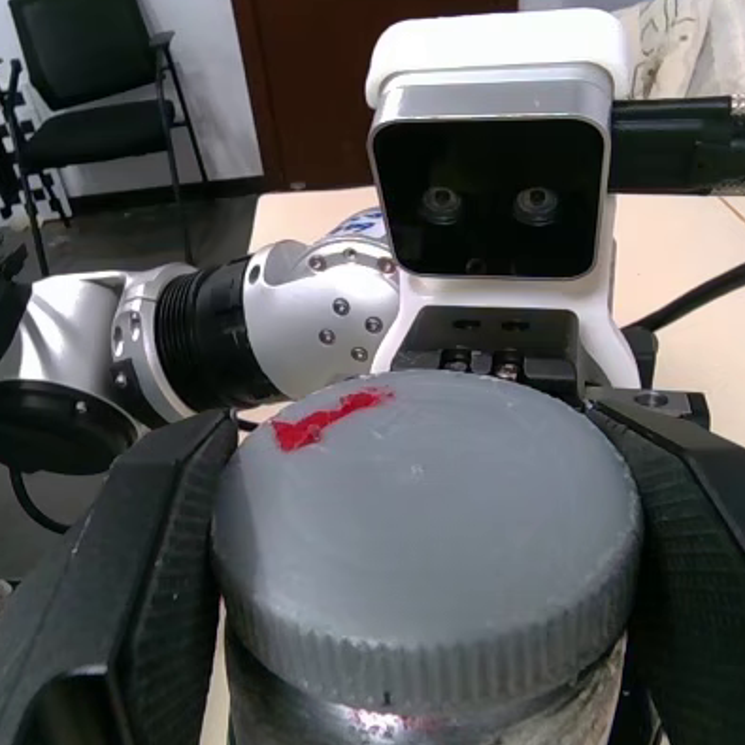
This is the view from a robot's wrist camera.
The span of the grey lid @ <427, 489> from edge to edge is forty-three millimetres.
